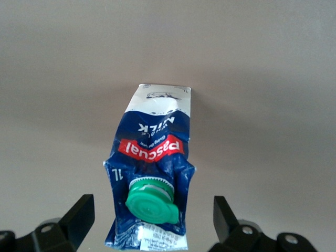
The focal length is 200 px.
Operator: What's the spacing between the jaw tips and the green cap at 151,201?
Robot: ~0.041 m
